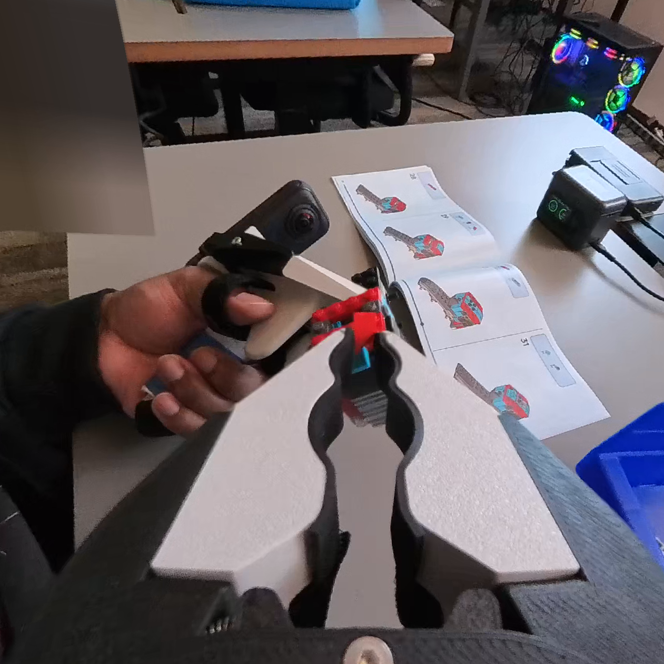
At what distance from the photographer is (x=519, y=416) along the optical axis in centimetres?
32.5

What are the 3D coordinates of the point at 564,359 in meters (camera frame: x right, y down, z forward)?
(0.211, 0.026, 0.365)

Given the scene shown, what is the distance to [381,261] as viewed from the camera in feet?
1.394

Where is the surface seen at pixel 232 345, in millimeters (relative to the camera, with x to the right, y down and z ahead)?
(-59, 10, 266)

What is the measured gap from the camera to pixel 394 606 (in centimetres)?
23.8

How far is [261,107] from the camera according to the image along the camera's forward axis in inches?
46.21

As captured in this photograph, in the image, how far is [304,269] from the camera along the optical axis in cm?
22.6

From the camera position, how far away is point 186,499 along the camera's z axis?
0.244 feet

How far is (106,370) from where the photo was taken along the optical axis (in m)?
0.266

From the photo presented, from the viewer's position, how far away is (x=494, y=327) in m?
0.376

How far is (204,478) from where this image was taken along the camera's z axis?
7.9 centimetres

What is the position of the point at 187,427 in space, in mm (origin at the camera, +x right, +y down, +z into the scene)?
(-83, 58, 252)

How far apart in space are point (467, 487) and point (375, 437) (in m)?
0.243

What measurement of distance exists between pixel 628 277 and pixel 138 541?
1.727 feet
